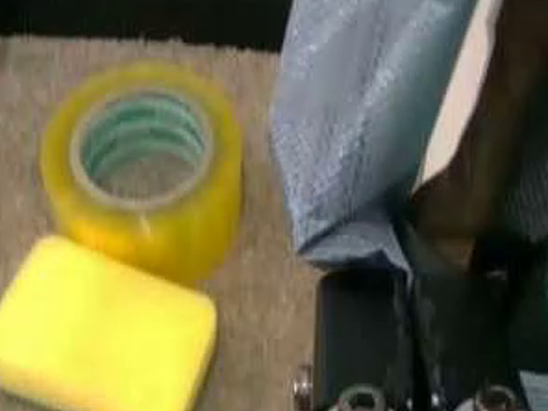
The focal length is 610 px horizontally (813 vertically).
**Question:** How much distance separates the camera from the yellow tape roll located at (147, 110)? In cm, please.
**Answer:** 41.1 centimetres or so.

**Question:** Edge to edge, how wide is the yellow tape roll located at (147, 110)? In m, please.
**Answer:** Close to 0.128 metres.

